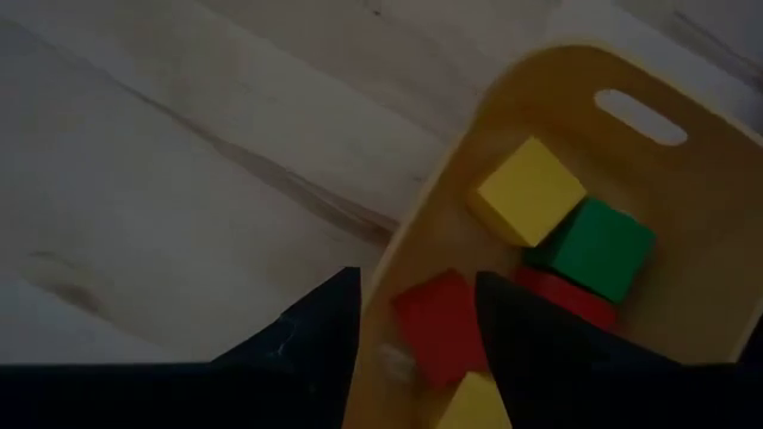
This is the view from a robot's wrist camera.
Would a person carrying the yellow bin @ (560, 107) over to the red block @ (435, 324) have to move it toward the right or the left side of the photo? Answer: left
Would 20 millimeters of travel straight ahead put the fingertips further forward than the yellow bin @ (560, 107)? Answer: nope
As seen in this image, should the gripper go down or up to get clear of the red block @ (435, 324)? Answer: up
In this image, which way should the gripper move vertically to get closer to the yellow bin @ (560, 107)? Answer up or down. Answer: up
